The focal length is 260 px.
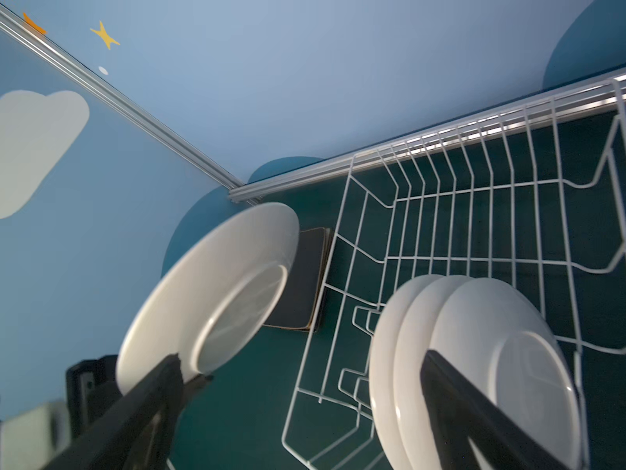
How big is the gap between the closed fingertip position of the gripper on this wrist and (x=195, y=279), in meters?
0.113

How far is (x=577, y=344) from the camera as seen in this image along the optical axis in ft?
1.012

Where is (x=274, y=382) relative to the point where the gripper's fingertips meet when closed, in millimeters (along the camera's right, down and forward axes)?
(-75, 239, 463)

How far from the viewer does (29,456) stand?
149 mm

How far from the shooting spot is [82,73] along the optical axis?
22.57 inches

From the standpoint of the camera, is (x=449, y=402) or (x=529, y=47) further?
(x=529, y=47)

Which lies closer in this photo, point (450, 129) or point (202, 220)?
point (450, 129)

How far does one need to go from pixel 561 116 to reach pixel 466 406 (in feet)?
1.391

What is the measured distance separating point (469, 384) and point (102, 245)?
79.3 centimetres

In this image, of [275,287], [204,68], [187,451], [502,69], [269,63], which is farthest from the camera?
[187,451]

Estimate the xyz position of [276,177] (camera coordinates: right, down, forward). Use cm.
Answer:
(-10.7, -15.6, 73.2)

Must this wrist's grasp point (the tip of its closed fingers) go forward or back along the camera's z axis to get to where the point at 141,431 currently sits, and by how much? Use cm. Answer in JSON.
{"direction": "back", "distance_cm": 2.5}

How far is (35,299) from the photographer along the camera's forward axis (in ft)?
1.762

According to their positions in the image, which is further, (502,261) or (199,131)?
(199,131)

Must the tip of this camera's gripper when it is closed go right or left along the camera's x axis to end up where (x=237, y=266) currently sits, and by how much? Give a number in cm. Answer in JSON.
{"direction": "left", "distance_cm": 5.1}

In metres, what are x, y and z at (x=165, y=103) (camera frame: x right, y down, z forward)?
(-0.381, -0.316, 0.626)

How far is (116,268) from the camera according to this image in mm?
646

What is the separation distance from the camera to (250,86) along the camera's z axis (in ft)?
1.668

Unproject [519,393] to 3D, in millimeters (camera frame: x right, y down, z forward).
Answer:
(170, 123, 242)

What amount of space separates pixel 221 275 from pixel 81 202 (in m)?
0.647

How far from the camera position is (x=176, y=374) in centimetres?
9.0

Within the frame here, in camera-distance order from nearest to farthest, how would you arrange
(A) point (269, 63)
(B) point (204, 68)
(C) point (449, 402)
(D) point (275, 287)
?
(C) point (449, 402) → (D) point (275, 287) → (A) point (269, 63) → (B) point (204, 68)

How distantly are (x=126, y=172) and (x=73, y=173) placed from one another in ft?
0.366

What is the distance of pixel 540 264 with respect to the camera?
353mm

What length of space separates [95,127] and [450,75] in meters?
0.794

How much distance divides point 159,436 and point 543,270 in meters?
0.427

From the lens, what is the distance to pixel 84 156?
59.8cm
